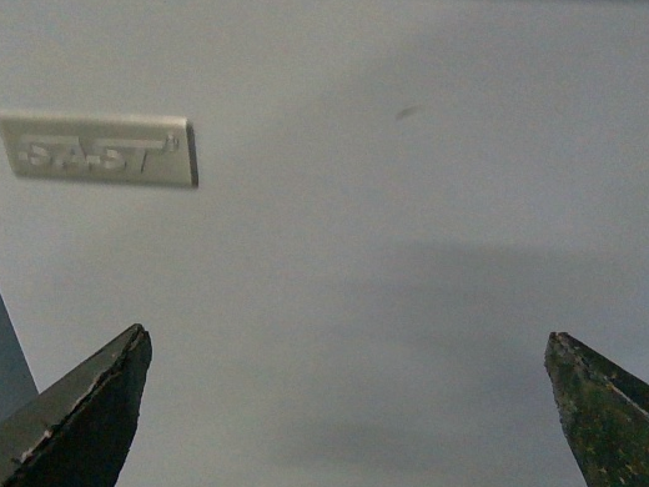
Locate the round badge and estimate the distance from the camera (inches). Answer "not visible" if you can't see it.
not visible
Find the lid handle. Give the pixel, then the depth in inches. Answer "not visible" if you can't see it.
not visible
Point to a silver brand badge. Answer "not visible" if you can't see it.
x=97, y=151
